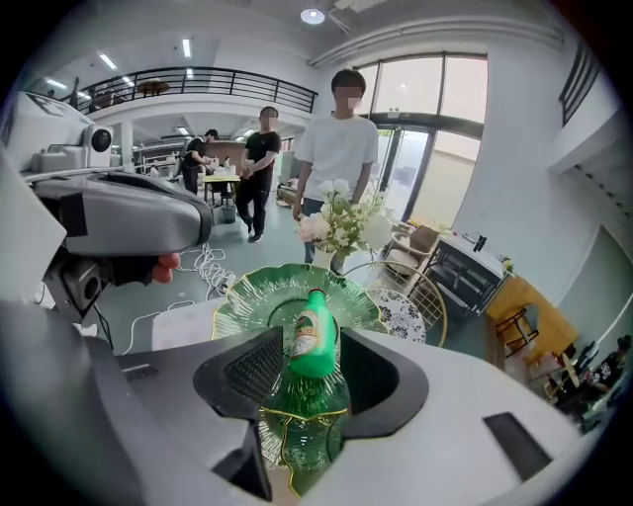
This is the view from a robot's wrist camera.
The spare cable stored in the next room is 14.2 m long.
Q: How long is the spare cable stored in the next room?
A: 14.2 m
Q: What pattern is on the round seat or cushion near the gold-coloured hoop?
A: It has a black and white speckled pattern.
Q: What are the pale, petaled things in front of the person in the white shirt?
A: White and pale pink flowers
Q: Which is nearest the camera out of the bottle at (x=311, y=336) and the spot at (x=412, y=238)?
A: Going with the bottle at (x=311, y=336).
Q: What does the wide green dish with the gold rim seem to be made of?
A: It seems to be made of clear green glass.
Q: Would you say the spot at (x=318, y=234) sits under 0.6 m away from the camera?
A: yes
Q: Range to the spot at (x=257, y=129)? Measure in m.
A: Somewhere near 4.20 m.
